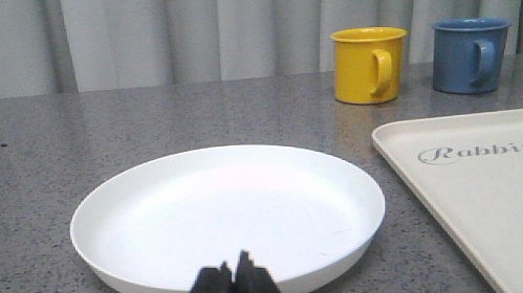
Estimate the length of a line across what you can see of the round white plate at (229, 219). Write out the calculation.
Real size: about 17.3 cm
Edges: (71, 238), (385, 211)
Apparent size = sqrt((385 - 71)^2 + (238 - 211)^2) = 315 px
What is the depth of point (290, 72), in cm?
72.5
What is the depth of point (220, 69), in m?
0.71
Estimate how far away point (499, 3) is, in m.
0.68
